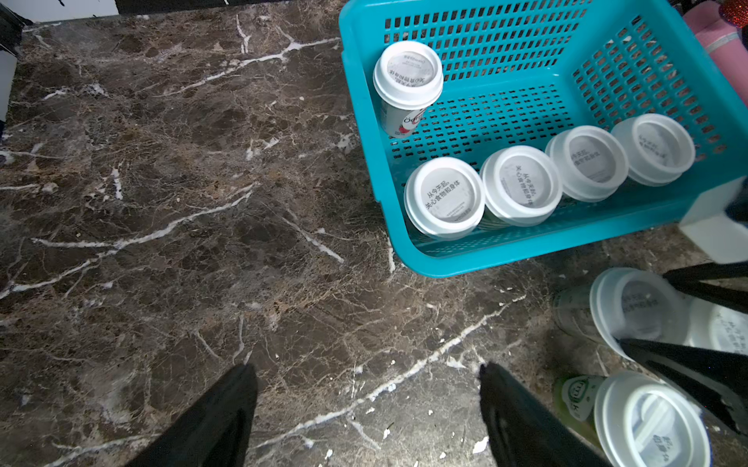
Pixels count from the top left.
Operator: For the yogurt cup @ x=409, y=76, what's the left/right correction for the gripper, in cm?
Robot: Something like 4.4 centimeters to the right.
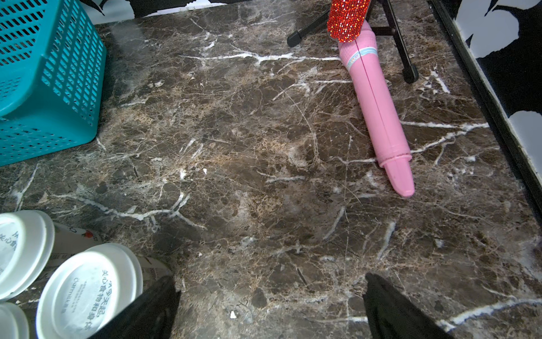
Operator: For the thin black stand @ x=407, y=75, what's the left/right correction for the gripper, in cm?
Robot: Something like 18.8 centimeters to the right.
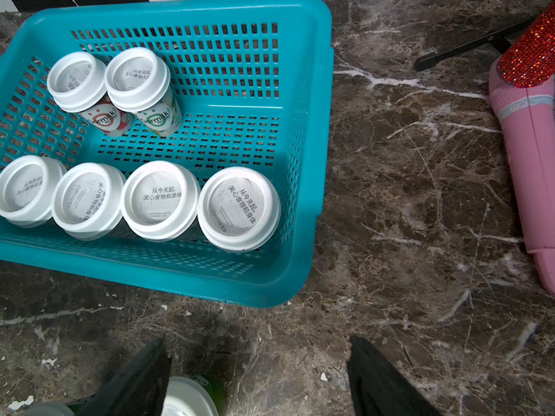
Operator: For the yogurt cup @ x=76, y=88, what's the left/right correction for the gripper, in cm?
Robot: Something like 20.0 centimeters to the left.
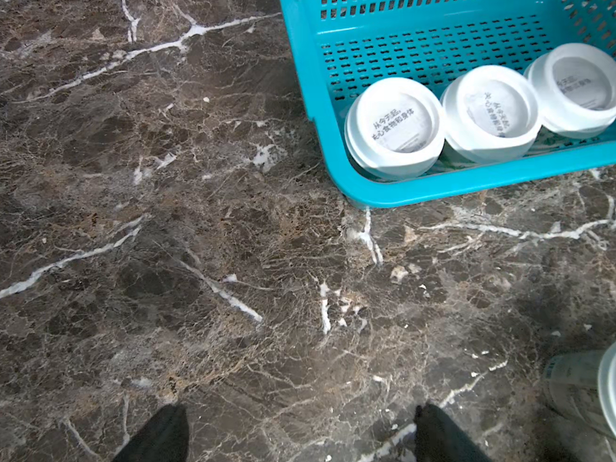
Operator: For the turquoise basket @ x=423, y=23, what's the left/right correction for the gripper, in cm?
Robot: Something like 13.6 centimeters to the right.
